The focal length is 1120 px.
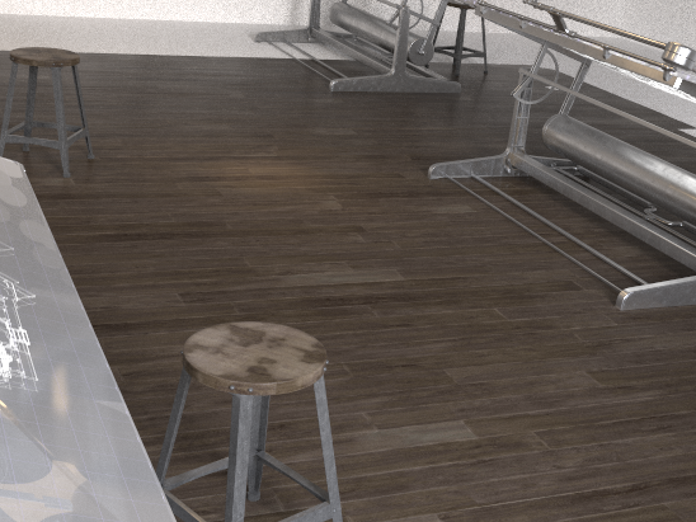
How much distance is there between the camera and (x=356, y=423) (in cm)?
326

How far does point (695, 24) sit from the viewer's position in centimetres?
1031

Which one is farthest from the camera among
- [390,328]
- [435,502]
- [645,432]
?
[390,328]

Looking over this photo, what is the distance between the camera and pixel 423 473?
3.03 meters

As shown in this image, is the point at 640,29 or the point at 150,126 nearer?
the point at 150,126

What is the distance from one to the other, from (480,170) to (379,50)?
127 inches

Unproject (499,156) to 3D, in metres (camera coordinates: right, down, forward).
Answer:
(0.80, -0.54, 5.88)

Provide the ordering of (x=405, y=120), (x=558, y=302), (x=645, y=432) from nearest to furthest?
(x=645, y=432)
(x=558, y=302)
(x=405, y=120)

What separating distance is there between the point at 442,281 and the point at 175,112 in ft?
9.00

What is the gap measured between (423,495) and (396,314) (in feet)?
3.97

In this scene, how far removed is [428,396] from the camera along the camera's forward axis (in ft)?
11.3

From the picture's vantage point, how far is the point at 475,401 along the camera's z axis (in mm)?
3454

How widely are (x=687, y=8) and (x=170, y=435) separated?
29.7 feet

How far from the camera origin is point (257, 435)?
2.75 metres

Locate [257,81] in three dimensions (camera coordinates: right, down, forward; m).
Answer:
(-0.61, -1.20, 7.62)

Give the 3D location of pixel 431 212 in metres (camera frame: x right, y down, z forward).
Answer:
(0.39, -0.22, 5.24)

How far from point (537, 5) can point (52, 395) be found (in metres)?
3.37

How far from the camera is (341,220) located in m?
5.01

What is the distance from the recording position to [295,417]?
3260 millimetres

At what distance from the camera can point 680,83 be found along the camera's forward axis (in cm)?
409

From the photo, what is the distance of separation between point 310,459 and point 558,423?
0.80 metres

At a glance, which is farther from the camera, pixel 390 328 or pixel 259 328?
pixel 390 328

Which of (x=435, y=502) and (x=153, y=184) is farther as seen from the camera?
(x=153, y=184)
